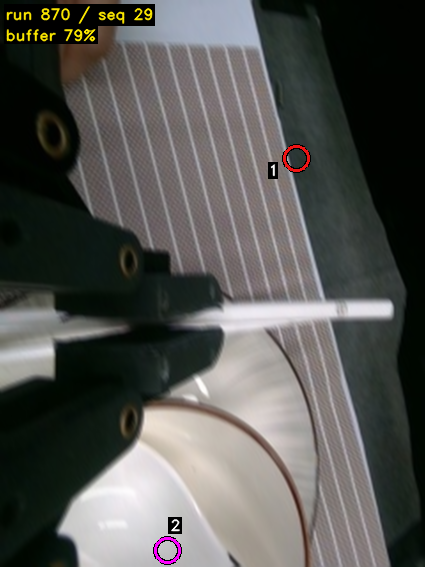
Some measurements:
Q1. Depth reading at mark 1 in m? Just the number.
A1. 1.087

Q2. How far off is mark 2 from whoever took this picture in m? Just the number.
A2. 0.136

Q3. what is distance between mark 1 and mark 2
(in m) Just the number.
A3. 1.081

